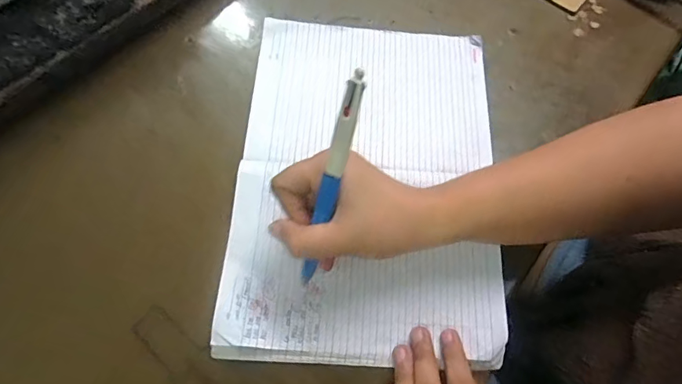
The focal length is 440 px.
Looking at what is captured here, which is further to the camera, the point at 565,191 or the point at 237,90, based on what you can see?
the point at 237,90

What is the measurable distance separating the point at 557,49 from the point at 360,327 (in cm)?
32.9

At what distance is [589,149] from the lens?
0.929 feet

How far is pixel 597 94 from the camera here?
0.403 m

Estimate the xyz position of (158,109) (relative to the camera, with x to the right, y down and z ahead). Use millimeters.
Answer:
(-157, -71, 392)

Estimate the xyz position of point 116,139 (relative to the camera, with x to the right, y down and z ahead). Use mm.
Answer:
(-193, -45, 392)

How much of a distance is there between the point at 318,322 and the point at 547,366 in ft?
0.635

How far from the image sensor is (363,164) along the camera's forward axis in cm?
27.4

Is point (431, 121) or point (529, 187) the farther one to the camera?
point (431, 121)

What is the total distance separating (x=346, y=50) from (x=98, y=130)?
0.226 metres

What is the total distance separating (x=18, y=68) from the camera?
34.9 centimetres

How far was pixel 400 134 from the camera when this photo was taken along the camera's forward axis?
1.212 ft

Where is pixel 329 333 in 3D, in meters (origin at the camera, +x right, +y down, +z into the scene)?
(-0.007, 0.097, 0.301)

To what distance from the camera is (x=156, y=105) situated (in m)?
0.391

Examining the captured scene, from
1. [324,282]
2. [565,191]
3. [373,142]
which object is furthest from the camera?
[373,142]

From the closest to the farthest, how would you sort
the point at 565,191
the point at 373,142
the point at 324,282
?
the point at 565,191 < the point at 324,282 < the point at 373,142

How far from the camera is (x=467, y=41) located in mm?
409

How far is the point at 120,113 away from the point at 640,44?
0.493m

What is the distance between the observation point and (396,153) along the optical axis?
0.360 metres

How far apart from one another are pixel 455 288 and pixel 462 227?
6.3cm

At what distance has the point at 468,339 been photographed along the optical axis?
0.298 metres

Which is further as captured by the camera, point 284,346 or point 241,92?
point 241,92

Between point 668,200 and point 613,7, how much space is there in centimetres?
27.1
